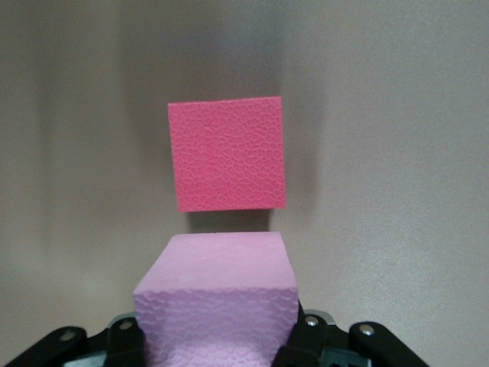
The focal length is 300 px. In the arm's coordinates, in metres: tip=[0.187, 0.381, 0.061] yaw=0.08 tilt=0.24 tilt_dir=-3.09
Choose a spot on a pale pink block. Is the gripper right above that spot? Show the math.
Pale pink block: at (216, 301)
Where the gripper would land: (226, 292)
Offset right in the image ≈ 0.012 m (measured parallel to the ground, though from here the point appears left of the landing spot)
Offset up in the image ≈ 0.022 m (measured parallel to the ground, though from here the point appears below the landing spot)
Image right, in the arm's axes = (cos(yaw), sin(yaw)) = (cos(0.08), sin(0.08)) = (0.997, 0.080)
Image up, in the arm's axes = (-sin(yaw), cos(yaw)) = (-0.080, 0.997)
Move = offset right × image right + offset up × image up = 0.012 × (0.997, 0.080) + 0.022 × (-0.080, 0.997) = (0.010, 0.023) m
Target = tip + move = (0.187, 0.381) + (0.010, 0.023) = (0.197, 0.404) m
Distance to move = √(0.010² + 0.023²) = 0.025 m
Lined up (within 0.02 m)? 0.025 ≥ 0.02, so no
